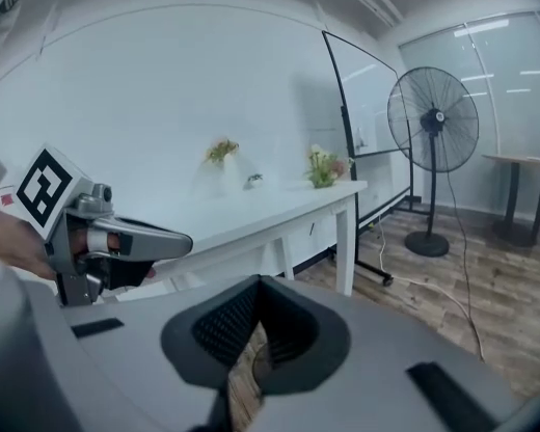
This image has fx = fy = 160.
The surface at 123,182 — depth? In millimeters, please. Reply in plain English.
Close to 617 mm.
Does the surface at 122,159 sit beyond the 400 mm mark from the camera? True or false?
true
Between the surface at 313,156 and the surface at 303,149, which is at greater depth? Reply in plain English.
It's the surface at 303,149.
what depth is the surface at 180,64 at
In millimeters, please. Reply in plain English.
Roughly 580 mm from the viewpoint.
Work out how far the surface at 154,287 is from the camera's viewpoint. In millimeters, please. Reply in plain English.
Looks like 788 mm.
